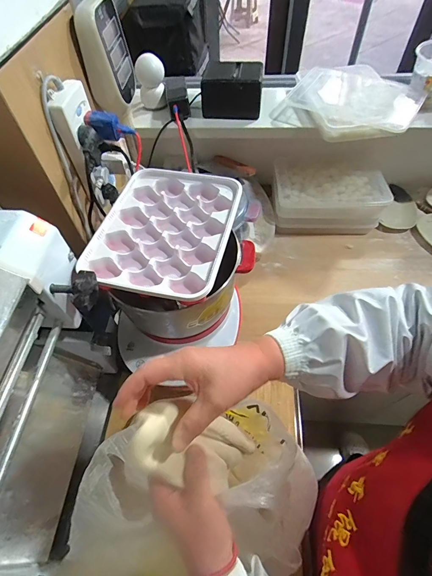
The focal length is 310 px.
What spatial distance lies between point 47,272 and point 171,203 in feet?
0.88

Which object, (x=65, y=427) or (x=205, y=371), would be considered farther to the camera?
(x=65, y=427)

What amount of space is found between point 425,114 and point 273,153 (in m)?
0.41

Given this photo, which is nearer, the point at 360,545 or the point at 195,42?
the point at 360,545

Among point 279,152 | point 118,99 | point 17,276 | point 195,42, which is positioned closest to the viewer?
point 17,276

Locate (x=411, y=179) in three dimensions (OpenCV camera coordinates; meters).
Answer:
(0.658, -0.365, 1.051)

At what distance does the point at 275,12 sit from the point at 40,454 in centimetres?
240.2

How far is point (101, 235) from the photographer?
1.747 feet

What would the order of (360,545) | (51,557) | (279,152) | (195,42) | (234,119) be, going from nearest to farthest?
(360,545) < (51,557) < (234,119) < (279,152) < (195,42)

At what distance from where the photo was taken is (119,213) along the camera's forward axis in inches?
22.53

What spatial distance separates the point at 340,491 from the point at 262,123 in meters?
0.79

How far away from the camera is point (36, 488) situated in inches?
20.85

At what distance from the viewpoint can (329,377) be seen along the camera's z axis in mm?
316

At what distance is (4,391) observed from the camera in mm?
405

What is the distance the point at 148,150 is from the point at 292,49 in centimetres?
171.8

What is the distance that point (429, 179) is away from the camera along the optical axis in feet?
3.44

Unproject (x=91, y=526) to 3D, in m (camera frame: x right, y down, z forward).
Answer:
(-0.167, 0.320, 0.420)

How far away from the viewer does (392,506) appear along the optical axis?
0.26 m

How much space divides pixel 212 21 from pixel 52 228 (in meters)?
2.33

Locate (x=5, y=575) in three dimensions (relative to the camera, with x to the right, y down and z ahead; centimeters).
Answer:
(-27.9, 38.1, 41.4)

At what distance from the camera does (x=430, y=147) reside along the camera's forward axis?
0.87m

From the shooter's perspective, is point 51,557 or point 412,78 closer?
point 51,557

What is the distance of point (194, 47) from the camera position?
154.7cm
